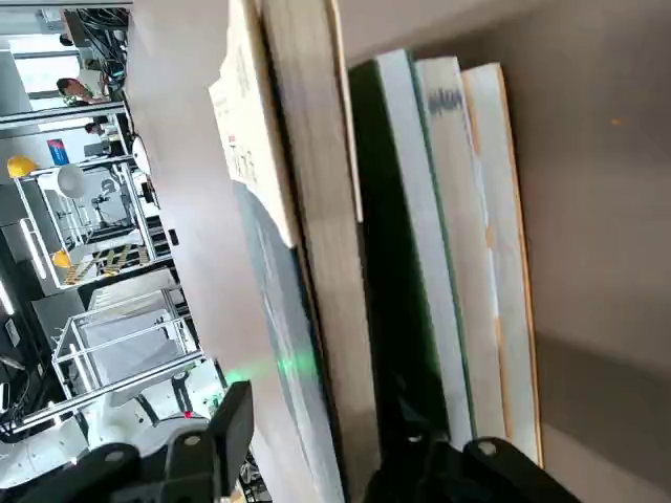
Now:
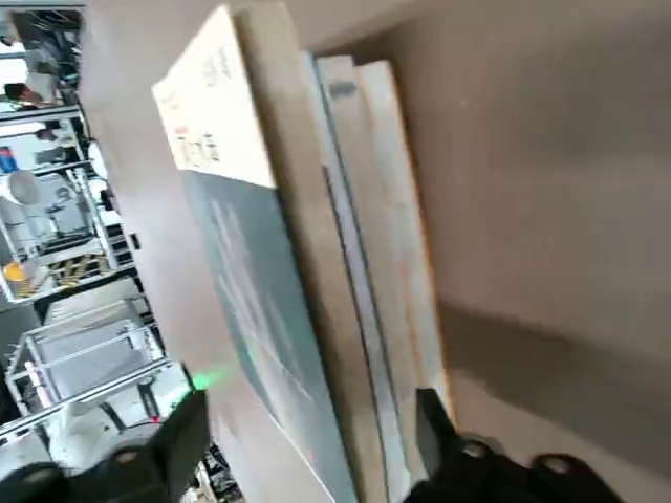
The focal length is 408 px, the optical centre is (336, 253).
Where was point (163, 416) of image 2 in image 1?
[196, 410]
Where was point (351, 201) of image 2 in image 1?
[448, 244]
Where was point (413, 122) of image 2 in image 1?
[526, 140]
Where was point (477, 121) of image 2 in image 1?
[633, 145]
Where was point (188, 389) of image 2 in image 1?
[220, 386]
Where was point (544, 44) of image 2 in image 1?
out of view
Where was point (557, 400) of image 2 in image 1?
out of view
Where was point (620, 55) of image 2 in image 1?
out of view
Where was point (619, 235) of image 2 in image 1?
out of view
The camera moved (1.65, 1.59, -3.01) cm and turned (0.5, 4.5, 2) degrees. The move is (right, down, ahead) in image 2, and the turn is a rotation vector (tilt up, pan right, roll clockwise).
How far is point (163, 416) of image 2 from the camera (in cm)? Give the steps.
Same point in image 1: (196, 410)
Lens distortion: small
Corrected for the turn = (196, 410) rotated by (-0.5, -4.5, -2) degrees = (164, 424)
Disparity in y = 424 - 416 = 8 px, too small to triangulate
Depth by eye: about 126.1 cm
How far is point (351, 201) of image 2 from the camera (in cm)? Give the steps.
Same point in image 1: (448, 244)
Lens distortion: small
Corrected for the turn = (448, 244) rotated by (-0.5, -4.5, -2) degrees = (414, 244)
Disparity in x = 414 - 351 = 63 px
Pixels from centre = 414 - 336 = 78 px
Depth = (focal length * move right - pixels from centre * move ahead) / disparity = (408 * 1.65 - 78 * (-3.01)) / 63 = (673.2 - (-234.78)) / 63 = 907.98 / 63 = 14.4 cm
